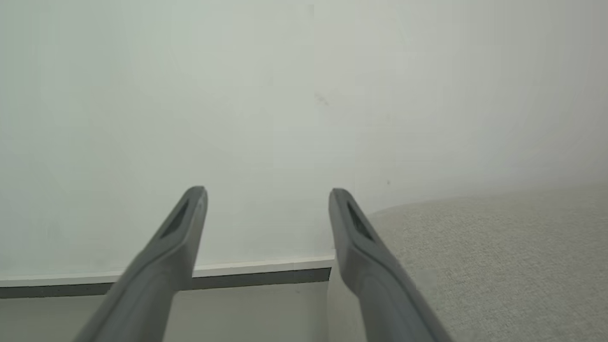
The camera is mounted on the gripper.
pixel (65, 10) camera distance: 485 mm
pixel (373, 25) rearward offset from pixel (485, 327): 294 mm
nearest to cam (pixel (382, 74)|pixel (26, 293)): pixel (382, 74)
front-most of pixel (561, 264), pixel (266, 39): pixel (561, 264)
spatial distance pixel (561, 264) to pixel (382, 74): 400 mm
line length pixel (373, 25) to pixel (65, 10): 528 mm
3D distance between pixel (26, 293) and pixel (266, 39): 880 mm
